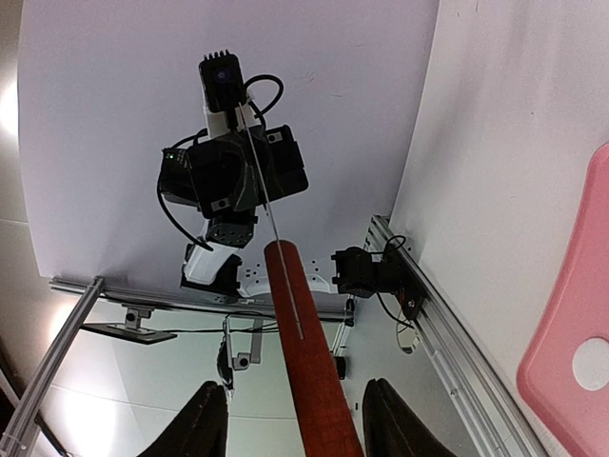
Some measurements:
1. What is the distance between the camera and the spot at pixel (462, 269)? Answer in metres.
Looks like 0.480 m.
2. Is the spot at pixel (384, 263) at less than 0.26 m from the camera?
no
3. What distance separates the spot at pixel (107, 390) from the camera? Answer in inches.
Maybe 59.8 in.
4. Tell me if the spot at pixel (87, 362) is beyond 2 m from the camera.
no
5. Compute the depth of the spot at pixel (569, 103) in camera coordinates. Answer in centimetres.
I'd say 27.6 cm.
